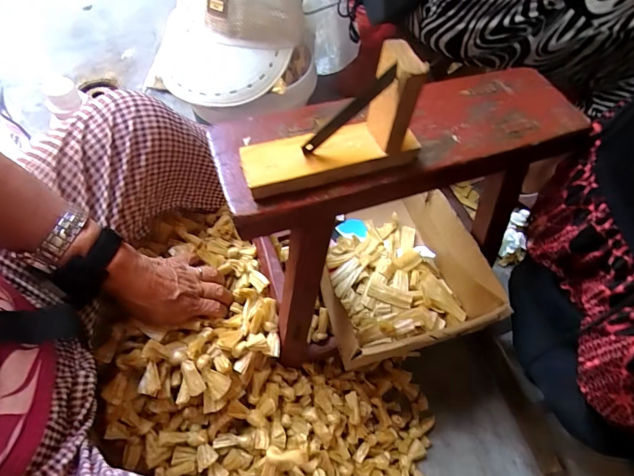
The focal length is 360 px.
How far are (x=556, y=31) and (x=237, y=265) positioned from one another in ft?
2.01

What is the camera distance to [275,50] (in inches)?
23.32

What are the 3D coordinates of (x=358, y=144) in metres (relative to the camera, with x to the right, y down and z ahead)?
(0.037, -0.083, 0.317)

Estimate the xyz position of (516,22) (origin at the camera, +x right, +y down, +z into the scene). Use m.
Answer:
(0.319, -0.343, 0.567)

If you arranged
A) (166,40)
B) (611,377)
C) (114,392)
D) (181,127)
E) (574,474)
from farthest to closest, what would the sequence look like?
1. (166,40)
2. (574,474)
3. (181,127)
4. (114,392)
5. (611,377)

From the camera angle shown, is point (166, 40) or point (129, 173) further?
point (166, 40)

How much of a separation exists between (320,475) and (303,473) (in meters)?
0.02

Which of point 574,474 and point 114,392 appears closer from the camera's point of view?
point 114,392

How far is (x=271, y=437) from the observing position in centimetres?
45.4

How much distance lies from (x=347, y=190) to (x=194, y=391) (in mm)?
284

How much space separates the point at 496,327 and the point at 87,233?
26.46 inches

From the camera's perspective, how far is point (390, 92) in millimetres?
278

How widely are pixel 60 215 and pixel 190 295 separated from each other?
155mm

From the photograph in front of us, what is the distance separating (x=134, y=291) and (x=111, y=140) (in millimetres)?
175

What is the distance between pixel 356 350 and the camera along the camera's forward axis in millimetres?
418

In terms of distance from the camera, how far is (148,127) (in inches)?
17.10

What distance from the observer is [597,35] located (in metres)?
0.54

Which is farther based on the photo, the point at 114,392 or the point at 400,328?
the point at 400,328

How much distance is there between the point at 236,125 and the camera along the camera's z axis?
34.0 centimetres

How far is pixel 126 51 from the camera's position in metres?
1.13

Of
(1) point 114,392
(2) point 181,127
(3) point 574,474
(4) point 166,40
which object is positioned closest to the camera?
(1) point 114,392

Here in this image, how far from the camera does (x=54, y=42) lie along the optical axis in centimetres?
128.1

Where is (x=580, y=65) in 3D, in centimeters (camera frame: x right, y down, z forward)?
(44.2, -28.9, 59.6)
